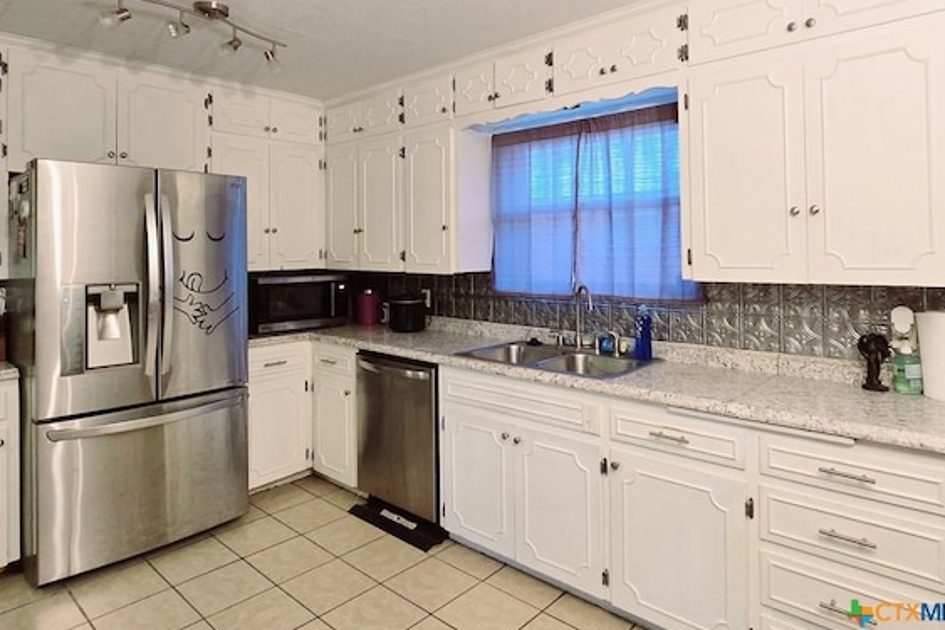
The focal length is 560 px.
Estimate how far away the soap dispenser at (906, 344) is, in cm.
191.3
